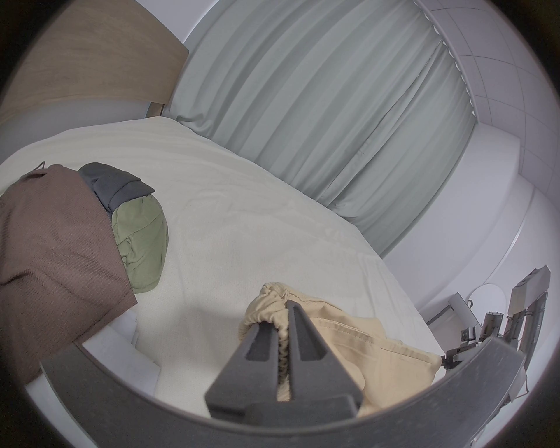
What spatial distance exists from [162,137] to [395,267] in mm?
2475

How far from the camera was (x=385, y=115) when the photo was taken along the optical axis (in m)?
0.904

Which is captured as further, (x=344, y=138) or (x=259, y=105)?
(x=344, y=138)

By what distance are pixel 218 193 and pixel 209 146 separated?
517 mm

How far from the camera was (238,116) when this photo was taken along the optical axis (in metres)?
0.862

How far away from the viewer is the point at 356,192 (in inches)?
50.72

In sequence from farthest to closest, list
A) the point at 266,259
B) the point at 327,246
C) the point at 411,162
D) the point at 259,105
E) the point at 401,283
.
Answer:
the point at 401,283 → the point at 411,162 → the point at 259,105 → the point at 327,246 → the point at 266,259

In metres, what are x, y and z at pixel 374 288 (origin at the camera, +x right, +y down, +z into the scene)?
(0.400, 0.269, 0.545)

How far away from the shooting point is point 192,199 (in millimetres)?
328

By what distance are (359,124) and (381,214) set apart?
0.974 meters

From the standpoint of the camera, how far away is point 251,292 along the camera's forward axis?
23.8 cm

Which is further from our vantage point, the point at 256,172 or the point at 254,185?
the point at 256,172

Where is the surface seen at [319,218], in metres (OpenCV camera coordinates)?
(0.233, -0.035, 0.872)

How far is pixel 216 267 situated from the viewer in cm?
23.6

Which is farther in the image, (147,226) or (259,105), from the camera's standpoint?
(259,105)

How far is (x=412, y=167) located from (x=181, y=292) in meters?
1.909

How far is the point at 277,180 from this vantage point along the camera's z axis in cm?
103.2

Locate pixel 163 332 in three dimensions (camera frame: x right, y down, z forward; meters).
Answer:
(-0.131, 0.122, 0.121)

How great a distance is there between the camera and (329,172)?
3.940 feet

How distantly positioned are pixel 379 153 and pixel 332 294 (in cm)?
132.0

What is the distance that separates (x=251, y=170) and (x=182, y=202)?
58.9 centimetres

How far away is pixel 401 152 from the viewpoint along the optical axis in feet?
3.550

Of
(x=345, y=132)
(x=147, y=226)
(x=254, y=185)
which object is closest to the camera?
(x=147, y=226)
